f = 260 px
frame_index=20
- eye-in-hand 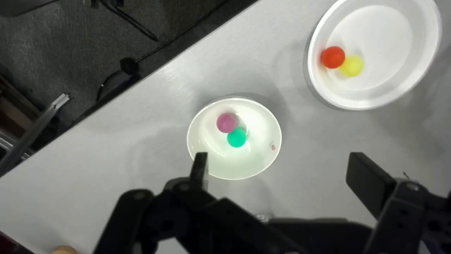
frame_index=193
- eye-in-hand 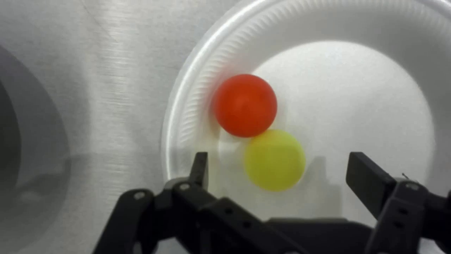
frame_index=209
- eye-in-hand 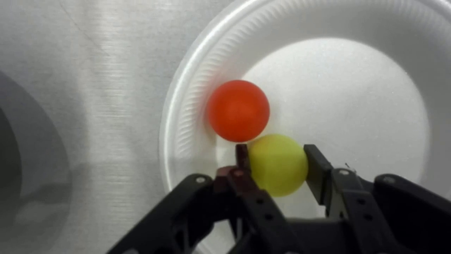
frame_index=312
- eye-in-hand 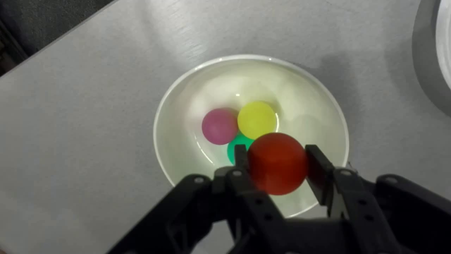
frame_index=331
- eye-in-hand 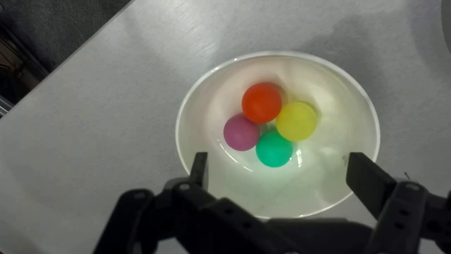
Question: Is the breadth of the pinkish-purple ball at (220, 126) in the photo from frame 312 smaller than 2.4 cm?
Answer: nope

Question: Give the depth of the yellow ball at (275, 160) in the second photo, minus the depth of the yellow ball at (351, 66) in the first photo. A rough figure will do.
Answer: -30 cm

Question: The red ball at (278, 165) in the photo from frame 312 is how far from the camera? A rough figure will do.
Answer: 15 cm

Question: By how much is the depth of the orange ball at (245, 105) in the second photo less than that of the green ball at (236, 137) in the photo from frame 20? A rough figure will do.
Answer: 37 cm

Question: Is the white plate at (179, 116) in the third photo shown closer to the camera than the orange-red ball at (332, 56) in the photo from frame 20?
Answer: yep

